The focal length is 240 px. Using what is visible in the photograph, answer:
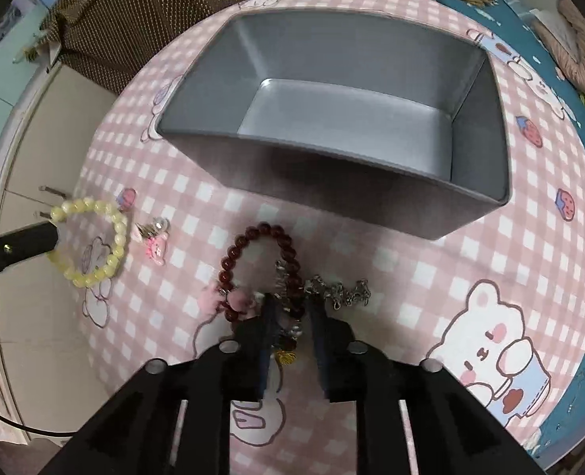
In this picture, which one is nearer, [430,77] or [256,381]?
[256,381]

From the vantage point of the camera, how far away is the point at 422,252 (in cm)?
12.1

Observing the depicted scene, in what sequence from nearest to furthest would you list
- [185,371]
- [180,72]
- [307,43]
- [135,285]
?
[185,371]
[307,43]
[135,285]
[180,72]

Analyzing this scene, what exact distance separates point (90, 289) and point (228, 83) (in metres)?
0.21

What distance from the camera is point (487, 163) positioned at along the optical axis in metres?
0.07

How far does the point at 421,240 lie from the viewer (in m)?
0.12

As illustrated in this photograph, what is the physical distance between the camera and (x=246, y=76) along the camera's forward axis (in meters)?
0.14

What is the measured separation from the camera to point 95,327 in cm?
16.1

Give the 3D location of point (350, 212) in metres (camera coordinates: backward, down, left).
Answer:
(-0.124, -0.013, -0.030)

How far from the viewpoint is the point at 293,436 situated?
11.5cm

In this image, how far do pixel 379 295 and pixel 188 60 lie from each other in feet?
0.91

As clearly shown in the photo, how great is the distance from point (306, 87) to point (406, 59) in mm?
75

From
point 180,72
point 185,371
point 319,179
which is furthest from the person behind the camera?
point 180,72

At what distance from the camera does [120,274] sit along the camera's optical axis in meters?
0.16

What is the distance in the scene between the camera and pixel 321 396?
0.12 metres

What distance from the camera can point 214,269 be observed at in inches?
5.68

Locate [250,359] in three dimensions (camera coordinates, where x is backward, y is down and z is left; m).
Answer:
(-0.073, 0.040, 0.014)

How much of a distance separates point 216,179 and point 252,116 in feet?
0.18

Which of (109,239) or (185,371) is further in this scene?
(109,239)

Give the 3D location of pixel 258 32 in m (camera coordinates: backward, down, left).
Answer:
(-0.111, -0.126, 0.021)

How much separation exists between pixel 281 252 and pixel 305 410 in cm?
9.5

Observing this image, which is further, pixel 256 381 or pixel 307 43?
pixel 307 43

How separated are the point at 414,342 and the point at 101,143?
1.119 feet
